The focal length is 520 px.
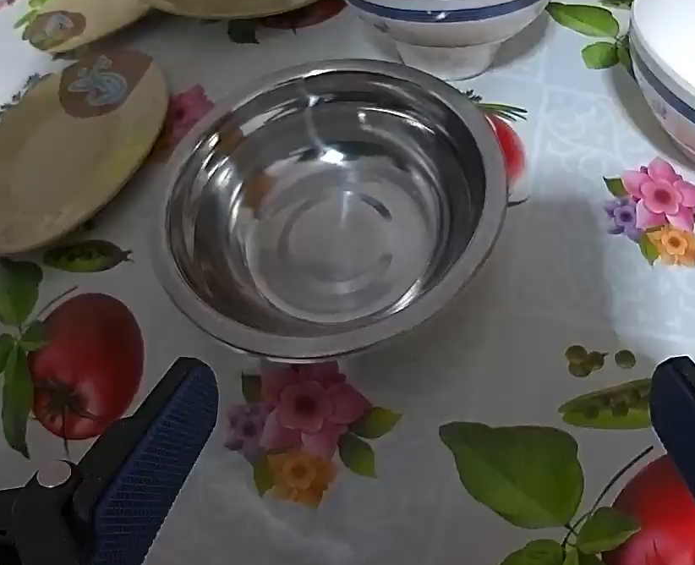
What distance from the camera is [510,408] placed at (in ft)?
0.551

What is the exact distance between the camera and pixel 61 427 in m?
0.192

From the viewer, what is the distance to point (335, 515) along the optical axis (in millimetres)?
162

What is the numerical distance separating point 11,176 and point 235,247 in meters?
0.180

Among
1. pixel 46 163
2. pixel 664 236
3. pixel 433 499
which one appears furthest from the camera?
pixel 46 163

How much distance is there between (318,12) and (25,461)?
0.293 metres

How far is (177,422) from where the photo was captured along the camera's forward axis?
96mm

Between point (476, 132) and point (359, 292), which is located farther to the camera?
point (359, 292)

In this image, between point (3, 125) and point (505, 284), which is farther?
point (3, 125)

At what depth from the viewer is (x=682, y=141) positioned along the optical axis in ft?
0.557

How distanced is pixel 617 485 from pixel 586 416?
0.090 feet

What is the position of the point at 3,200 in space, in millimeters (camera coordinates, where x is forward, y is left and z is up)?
(256, 205, 39)

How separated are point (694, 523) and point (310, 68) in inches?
9.00

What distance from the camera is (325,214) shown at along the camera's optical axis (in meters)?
0.215

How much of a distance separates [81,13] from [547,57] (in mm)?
349

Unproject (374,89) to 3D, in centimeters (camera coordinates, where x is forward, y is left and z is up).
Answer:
(20.1, -1.0, 7.8)

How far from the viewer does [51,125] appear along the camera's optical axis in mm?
281

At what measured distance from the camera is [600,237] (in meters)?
0.190

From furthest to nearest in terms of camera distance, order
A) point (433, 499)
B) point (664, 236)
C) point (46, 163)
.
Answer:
point (46, 163) → point (664, 236) → point (433, 499)

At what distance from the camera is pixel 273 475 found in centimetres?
17.2

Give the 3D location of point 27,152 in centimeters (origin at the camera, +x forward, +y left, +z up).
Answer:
(27.5, 20.4, 7.1)

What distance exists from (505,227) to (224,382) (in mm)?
125

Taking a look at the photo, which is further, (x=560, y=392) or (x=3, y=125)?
(x=3, y=125)
